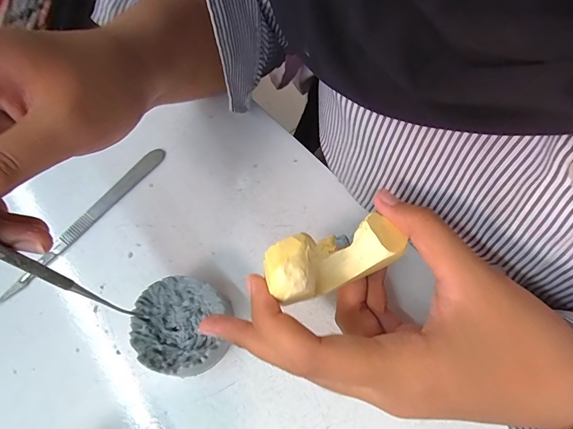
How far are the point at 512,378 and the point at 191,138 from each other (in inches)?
9.76

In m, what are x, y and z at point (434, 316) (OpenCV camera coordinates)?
(0.063, 0.043, 0.151)

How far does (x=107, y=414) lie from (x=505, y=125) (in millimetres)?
241

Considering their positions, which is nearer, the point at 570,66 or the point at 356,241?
the point at 570,66

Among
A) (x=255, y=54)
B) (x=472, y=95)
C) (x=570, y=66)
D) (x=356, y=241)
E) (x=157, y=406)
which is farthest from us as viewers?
(x=255, y=54)

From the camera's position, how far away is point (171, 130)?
0.913 feet

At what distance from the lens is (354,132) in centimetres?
25.9

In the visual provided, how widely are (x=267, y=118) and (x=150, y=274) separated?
0.142 m

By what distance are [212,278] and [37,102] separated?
13.2 centimetres

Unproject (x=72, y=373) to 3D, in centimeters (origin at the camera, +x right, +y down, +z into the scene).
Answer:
(-12.3, 9.1, 20.7)

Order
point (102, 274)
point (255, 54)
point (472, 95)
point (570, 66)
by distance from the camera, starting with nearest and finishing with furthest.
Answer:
1. point (570, 66)
2. point (472, 95)
3. point (102, 274)
4. point (255, 54)

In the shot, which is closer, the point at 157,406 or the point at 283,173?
the point at 157,406

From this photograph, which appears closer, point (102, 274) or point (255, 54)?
point (102, 274)

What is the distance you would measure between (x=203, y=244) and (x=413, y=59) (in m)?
0.163

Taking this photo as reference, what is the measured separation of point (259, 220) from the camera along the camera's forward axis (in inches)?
9.63

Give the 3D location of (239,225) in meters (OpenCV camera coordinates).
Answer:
(-0.032, 0.007, 0.243)

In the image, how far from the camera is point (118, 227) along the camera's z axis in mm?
246

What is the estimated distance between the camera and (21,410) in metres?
0.200

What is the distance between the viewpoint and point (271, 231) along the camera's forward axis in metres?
0.241

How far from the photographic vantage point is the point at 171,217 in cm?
24.7

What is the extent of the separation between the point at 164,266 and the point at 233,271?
4.5 centimetres

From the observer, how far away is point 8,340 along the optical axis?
0.701 ft

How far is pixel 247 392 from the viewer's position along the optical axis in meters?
0.198
